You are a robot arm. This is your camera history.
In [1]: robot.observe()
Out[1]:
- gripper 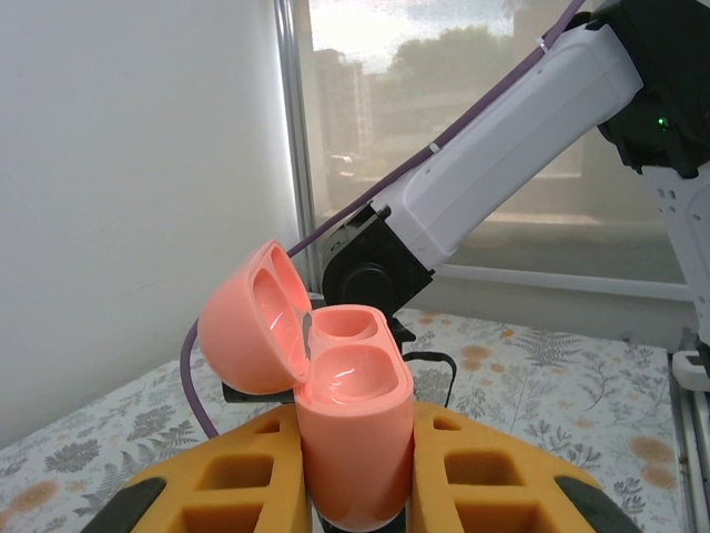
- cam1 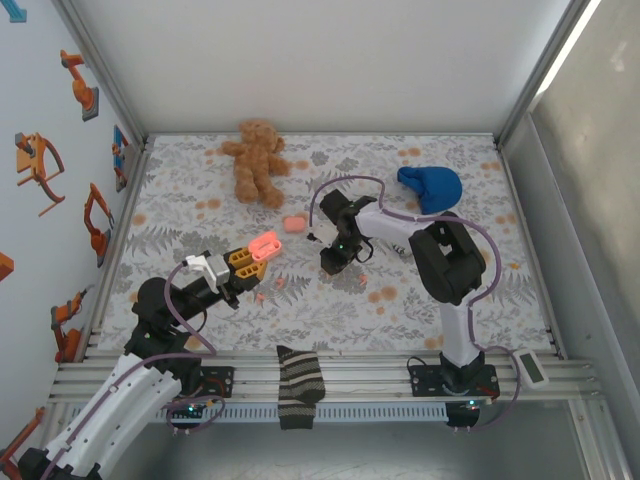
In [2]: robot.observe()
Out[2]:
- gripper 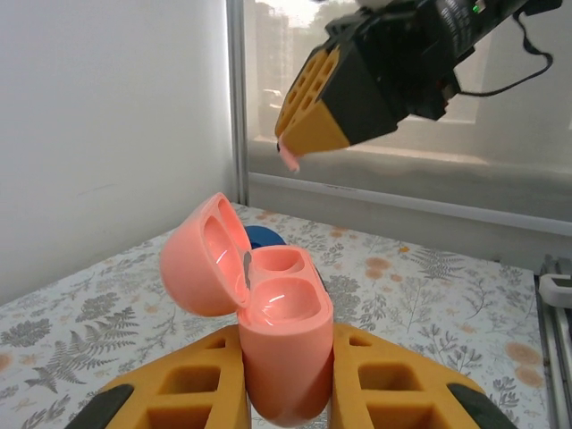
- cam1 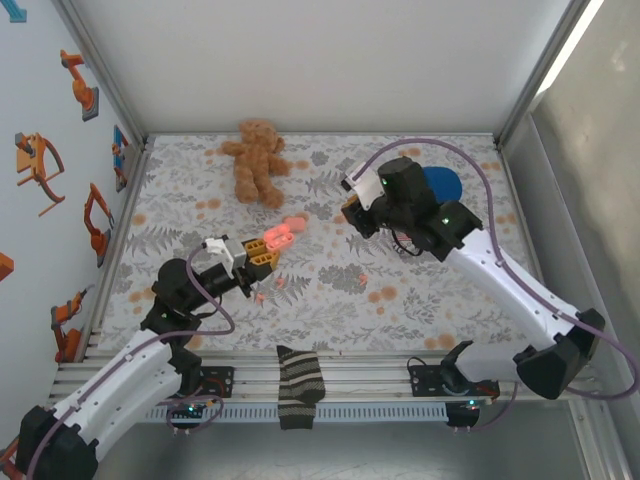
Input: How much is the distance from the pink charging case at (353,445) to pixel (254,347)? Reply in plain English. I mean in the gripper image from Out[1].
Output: Somewhere around 0.023 m.
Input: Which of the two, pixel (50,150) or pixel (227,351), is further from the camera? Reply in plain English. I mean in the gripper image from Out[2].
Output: Pixel (50,150), it's more distant.
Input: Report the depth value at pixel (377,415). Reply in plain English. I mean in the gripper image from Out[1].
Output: Depth: 0.070 m.
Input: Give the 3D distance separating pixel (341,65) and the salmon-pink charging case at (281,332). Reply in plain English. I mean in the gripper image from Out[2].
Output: I get 0.168 m.
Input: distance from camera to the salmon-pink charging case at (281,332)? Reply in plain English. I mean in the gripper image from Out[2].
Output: It's about 0.070 m away.
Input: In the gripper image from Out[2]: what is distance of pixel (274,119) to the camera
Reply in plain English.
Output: Depth: 0.928 m.
